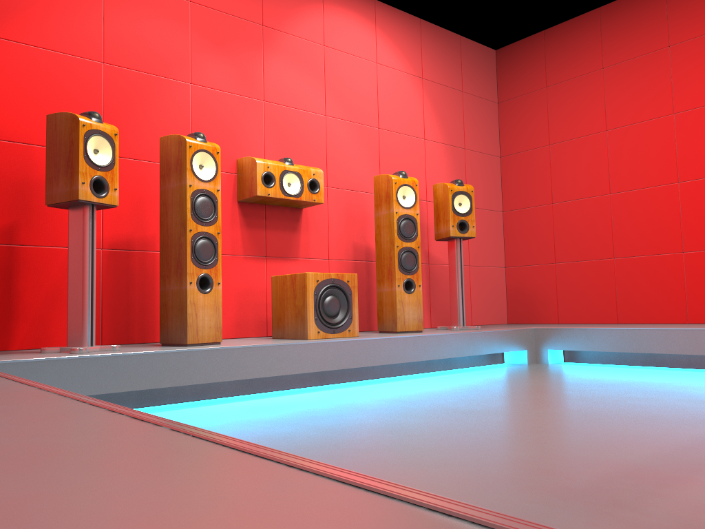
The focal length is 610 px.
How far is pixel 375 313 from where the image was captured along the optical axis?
173 inches

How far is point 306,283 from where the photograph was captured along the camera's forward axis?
3.26 m

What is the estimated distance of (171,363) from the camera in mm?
2559

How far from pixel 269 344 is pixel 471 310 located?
2615 mm

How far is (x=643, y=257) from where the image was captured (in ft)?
14.8

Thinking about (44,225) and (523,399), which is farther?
(44,225)

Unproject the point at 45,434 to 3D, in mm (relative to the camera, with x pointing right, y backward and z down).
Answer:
(-388, -772, 214)

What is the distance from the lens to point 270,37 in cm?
397

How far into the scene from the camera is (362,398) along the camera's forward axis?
2776 millimetres

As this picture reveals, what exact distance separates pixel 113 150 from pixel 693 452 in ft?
8.13

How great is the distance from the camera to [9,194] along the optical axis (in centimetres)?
292

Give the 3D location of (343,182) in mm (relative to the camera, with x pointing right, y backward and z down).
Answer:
(-60, -4289, -573)

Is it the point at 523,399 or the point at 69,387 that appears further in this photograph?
the point at 523,399

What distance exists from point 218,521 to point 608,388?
2843 millimetres

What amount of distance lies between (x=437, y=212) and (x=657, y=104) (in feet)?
5.95

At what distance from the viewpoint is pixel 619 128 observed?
15.4ft

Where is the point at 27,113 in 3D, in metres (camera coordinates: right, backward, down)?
(-1.59, -3.00, -0.74)

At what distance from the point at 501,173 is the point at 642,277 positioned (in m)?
1.57

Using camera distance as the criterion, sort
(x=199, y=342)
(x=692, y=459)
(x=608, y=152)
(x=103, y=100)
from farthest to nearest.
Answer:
(x=608, y=152)
(x=103, y=100)
(x=199, y=342)
(x=692, y=459)

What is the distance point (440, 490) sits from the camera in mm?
1339

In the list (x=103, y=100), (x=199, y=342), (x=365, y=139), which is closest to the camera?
(x=199, y=342)

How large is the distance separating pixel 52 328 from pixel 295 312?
3.97ft

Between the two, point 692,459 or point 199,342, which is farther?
point 199,342
